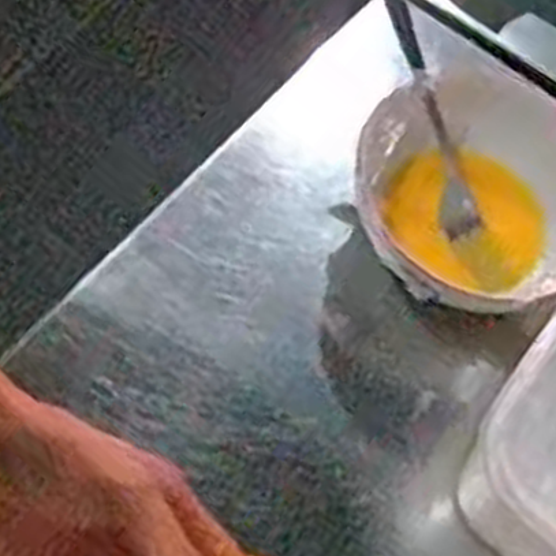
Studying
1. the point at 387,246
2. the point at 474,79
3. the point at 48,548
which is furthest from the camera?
the point at 474,79

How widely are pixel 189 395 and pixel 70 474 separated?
0.21 metres

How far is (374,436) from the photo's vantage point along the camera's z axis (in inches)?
24.42

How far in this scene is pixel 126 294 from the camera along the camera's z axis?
2.058 ft

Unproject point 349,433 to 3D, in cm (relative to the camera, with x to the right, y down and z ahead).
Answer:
(3.9, 8.7, 62.1)

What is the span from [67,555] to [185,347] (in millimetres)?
219

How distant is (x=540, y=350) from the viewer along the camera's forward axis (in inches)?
21.27

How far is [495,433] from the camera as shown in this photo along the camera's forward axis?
519 mm

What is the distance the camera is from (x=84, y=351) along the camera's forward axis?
0.62m

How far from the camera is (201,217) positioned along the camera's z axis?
2.163 feet

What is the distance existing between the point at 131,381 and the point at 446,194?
216 mm

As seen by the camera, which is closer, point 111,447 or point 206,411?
point 111,447

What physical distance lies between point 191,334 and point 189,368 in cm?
2.0

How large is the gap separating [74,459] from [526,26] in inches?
19.74

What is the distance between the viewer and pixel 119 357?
2.046 ft

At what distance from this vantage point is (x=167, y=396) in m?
0.62

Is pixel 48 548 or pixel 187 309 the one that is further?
pixel 187 309

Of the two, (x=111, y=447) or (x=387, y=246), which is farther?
(x=387, y=246)

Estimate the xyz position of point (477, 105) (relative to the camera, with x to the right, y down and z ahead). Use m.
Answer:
(0.125, -0.109, 0.670)

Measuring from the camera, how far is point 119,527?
16.07 inches

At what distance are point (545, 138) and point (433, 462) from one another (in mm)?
202

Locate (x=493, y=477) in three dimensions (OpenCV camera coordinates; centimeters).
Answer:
(9.9, 9.1, 51.8)

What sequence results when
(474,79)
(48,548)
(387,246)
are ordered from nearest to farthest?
(48,548) → (387,246) → (474,79)
